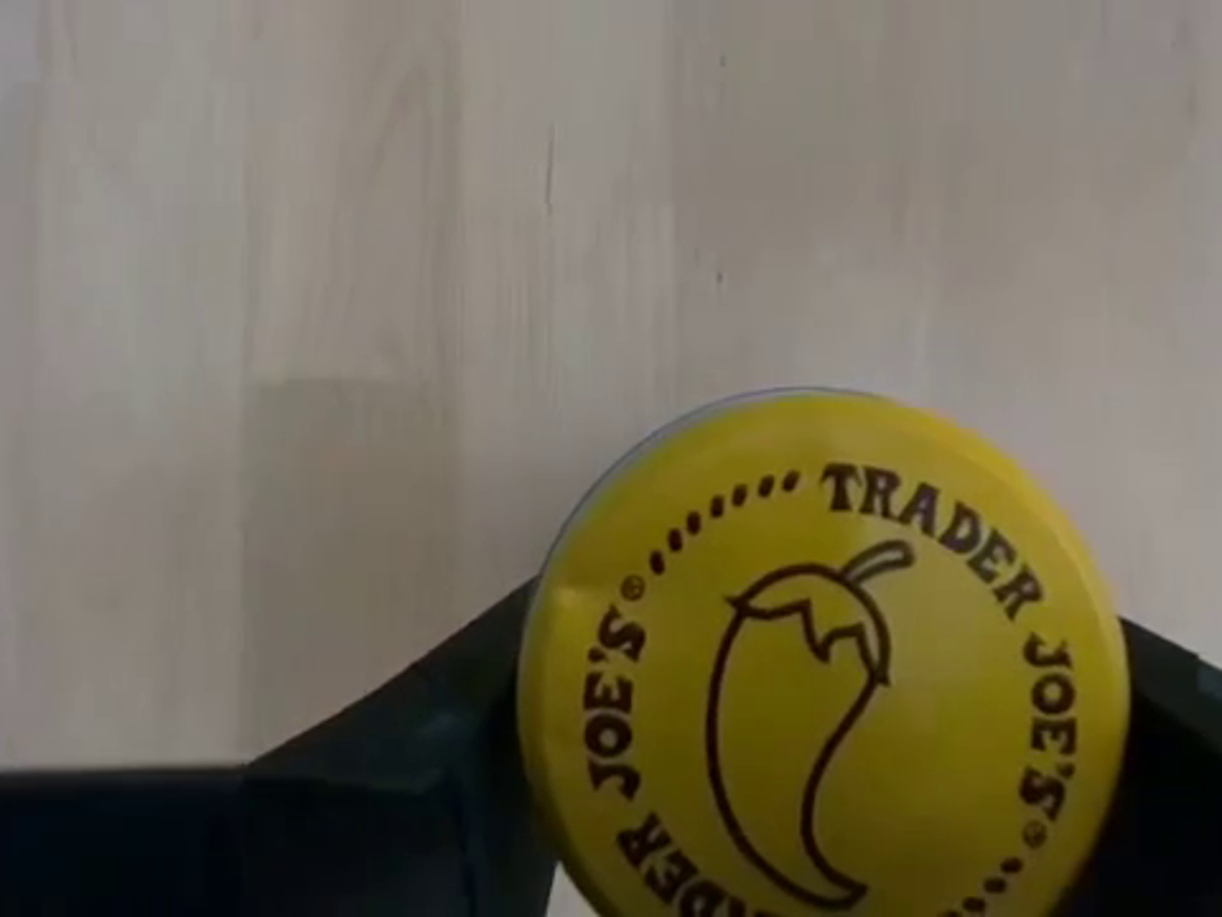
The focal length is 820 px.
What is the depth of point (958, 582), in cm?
6.1
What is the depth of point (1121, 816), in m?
0.068
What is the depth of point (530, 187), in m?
0.173
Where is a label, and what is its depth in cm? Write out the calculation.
Location: (826, 673)
Edges: (523, 654), (1123, 654)
Size in pixels = 1123 - 523 = 600 px
Actual size ≈ 4.6 cm
Depth = focal length * actual size / size in pixels = 820 * 4.6 / 600 = 6.3 cm
